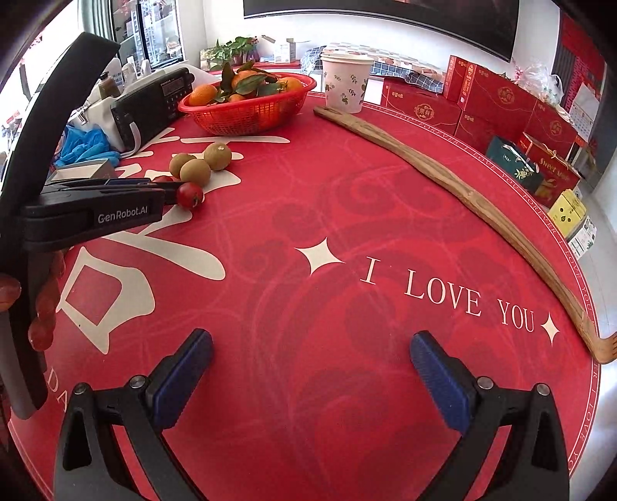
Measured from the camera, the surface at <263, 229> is 154 mm away.
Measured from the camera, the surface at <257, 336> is 114 mm away.
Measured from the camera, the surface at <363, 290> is 129 mm away.
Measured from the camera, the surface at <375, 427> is 88 mm away.
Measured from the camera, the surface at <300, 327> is 117 mm away.
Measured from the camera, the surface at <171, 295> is 125 mm away.
